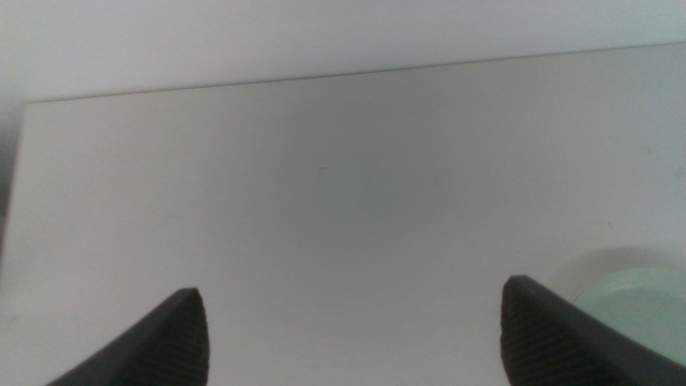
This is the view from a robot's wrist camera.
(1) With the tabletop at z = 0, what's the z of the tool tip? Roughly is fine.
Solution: 294 mm
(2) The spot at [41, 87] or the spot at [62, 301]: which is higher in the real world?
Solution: the spot at [41, 87]
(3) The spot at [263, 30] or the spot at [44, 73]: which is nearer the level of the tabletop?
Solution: the spot at [44, 73]
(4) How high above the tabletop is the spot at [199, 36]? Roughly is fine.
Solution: 75 mm
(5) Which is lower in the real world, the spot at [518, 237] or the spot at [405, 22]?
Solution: the spot at [518, 237]
